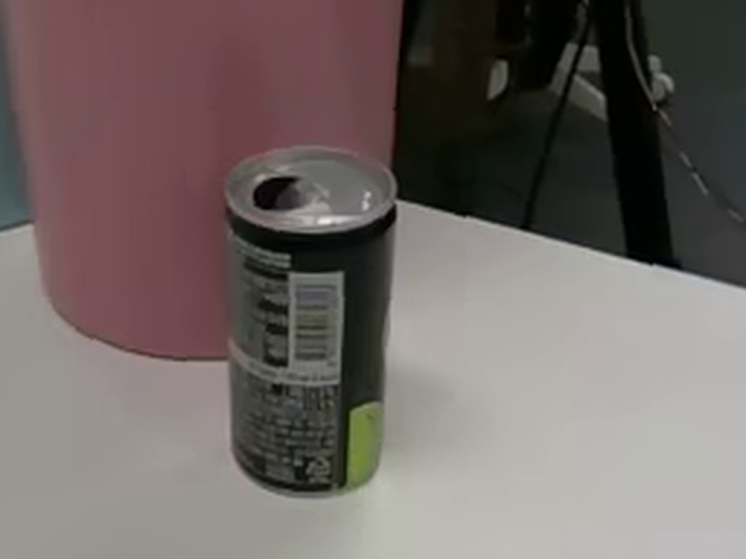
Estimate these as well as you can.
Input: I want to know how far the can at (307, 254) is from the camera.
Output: 13 inches
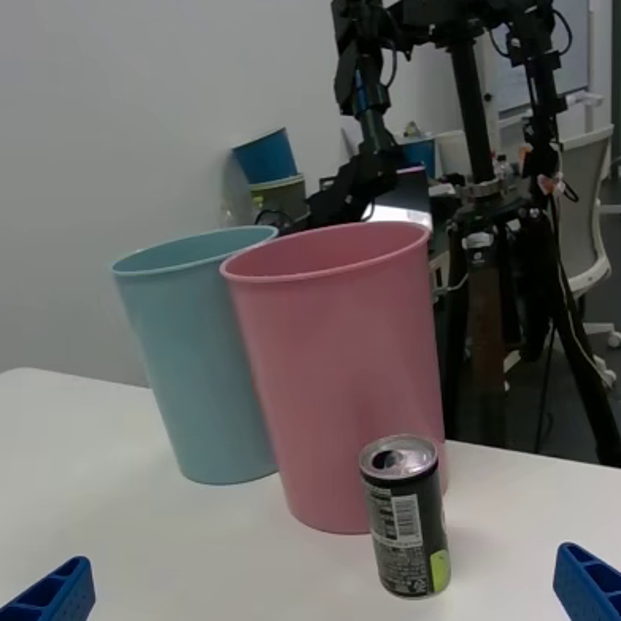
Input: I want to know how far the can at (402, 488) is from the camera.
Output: 16 inches
